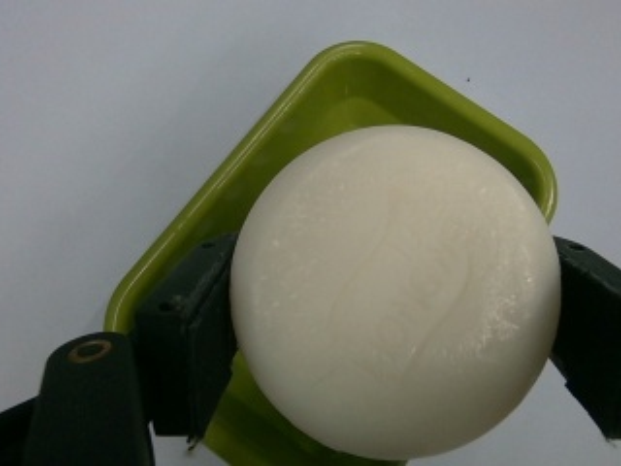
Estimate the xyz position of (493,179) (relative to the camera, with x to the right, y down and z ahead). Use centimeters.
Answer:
(3.4, -1.0, 7.6)

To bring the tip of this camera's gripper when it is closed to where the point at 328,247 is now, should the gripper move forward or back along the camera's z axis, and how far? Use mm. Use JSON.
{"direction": "back", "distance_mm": 37}

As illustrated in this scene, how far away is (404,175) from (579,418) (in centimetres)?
13.1

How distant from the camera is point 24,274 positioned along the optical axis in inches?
6.31

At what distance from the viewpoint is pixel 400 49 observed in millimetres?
184

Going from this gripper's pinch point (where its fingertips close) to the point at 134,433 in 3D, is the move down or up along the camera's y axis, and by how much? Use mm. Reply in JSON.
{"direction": "down", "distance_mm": 17}

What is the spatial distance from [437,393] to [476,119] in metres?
0.099

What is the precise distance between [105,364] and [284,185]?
4.1 centimetres

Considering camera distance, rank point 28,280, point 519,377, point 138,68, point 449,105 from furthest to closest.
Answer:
point 138,68 → point 28,280 → point 449,105 → point 519,377

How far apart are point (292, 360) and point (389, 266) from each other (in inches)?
0.91

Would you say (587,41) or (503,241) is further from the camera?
(587,41)

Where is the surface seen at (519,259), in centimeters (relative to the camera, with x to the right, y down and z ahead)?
(3.7, 0.5, 7.2)

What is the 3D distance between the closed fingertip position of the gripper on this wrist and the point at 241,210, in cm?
5.3

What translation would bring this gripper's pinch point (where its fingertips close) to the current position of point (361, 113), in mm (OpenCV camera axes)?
(-1, -53, 46)

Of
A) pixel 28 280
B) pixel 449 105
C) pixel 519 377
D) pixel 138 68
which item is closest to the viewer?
pixel 519 377

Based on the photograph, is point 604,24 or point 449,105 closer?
point 449,105

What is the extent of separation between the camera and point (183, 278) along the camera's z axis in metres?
0.078

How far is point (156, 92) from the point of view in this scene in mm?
179

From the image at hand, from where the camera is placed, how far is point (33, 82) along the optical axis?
0.180m

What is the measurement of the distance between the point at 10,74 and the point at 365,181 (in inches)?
6.92

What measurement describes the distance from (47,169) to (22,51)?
0.181 ft

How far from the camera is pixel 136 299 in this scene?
12.2cm

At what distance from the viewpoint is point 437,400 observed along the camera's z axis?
0.224 feet

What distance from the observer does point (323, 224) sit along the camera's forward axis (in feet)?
0.250

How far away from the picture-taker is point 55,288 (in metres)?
0.158

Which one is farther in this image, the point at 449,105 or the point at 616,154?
the point at 616,154

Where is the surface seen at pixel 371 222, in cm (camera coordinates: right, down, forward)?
(1.1, -0.2, 7.5)
